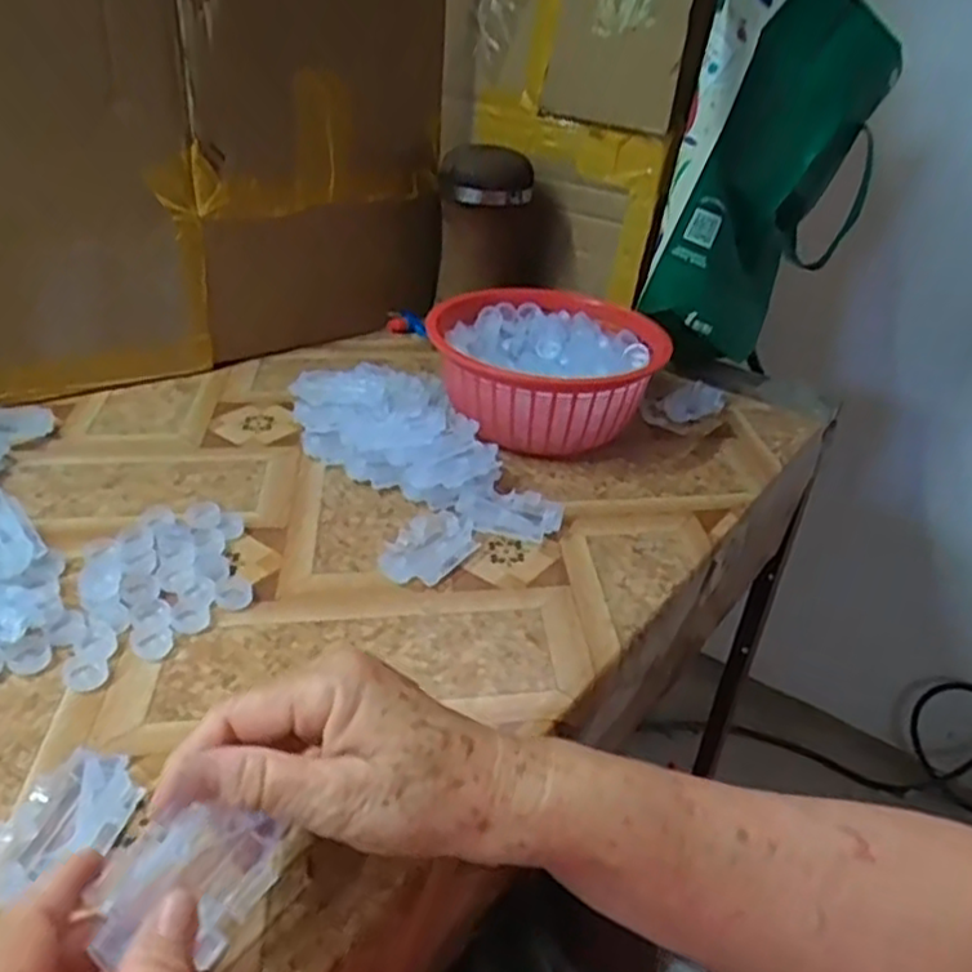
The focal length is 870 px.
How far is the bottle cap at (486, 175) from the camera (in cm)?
84.2
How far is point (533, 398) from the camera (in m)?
0.670
